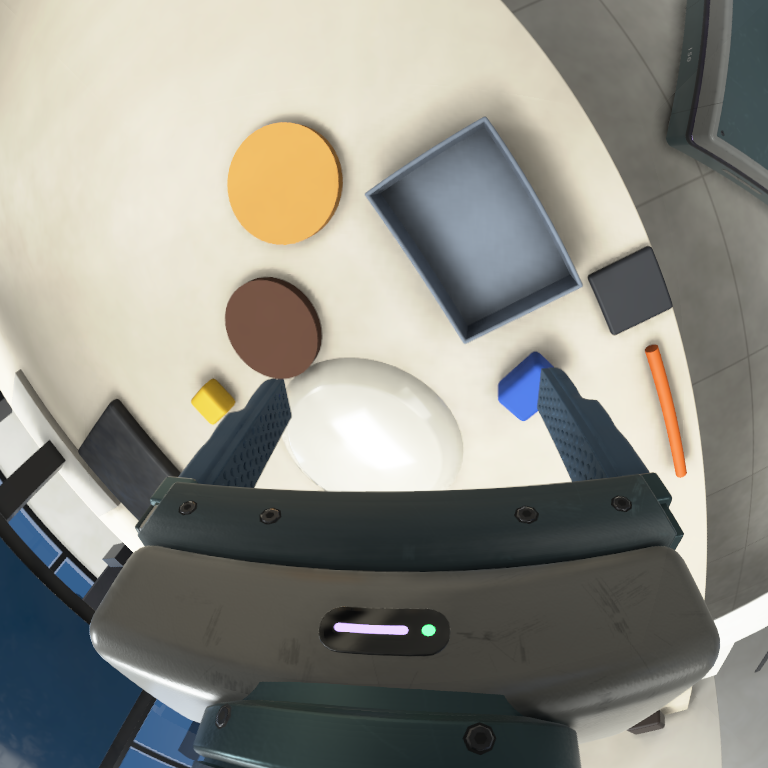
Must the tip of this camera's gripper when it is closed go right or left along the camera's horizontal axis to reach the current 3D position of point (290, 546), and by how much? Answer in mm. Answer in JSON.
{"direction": "left", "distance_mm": 29}

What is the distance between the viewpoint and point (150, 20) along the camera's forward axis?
0.19 m

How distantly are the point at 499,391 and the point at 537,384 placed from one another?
0.03m

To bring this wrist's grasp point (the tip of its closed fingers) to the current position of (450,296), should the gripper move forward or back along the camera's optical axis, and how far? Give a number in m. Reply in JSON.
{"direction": "forward", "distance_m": 0.102}

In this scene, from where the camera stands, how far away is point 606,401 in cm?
28.1

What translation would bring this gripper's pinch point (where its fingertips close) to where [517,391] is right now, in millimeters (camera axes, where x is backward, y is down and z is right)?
(-105, 1, 86)

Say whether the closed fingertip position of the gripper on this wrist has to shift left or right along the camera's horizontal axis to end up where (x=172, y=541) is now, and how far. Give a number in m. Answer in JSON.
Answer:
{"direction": "left", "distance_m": 0.055}

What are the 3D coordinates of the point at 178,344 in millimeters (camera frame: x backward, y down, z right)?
(-369, -42, -221)

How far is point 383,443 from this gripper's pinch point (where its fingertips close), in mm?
187

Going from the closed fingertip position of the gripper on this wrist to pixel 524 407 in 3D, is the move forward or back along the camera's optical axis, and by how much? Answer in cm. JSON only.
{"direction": "forward", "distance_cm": 11.0}

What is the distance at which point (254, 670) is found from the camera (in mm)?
41

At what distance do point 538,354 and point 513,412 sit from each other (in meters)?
0.05

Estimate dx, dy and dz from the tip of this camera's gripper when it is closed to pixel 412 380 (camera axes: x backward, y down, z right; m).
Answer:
(-0.152, -0.007, 0.012)

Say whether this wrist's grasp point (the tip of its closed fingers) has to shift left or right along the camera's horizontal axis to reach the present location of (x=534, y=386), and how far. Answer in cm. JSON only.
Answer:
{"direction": "right", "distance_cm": 9.7}

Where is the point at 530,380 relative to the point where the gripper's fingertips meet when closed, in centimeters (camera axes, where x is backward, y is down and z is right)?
(-9.8, -0.7, 9.3)

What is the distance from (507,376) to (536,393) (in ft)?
0.10

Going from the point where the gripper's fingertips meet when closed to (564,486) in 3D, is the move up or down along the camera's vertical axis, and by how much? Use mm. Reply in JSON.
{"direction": "down", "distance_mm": 17}

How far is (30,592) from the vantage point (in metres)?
0.42

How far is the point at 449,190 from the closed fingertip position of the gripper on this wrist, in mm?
149

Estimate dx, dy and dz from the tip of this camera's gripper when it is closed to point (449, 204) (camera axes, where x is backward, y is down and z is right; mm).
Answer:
(-69, -123, 32)
